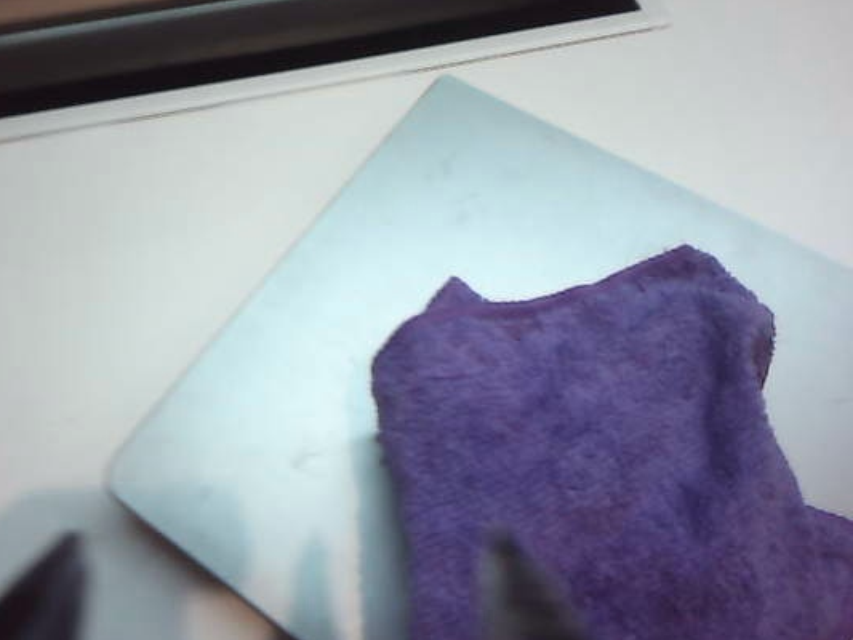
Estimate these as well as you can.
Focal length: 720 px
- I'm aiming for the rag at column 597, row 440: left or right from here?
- right
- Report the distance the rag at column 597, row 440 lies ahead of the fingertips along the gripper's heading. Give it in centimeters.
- roughly 9 cm
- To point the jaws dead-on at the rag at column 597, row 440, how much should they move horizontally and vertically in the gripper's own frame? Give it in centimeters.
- 8 cm to the right; 6 cm down
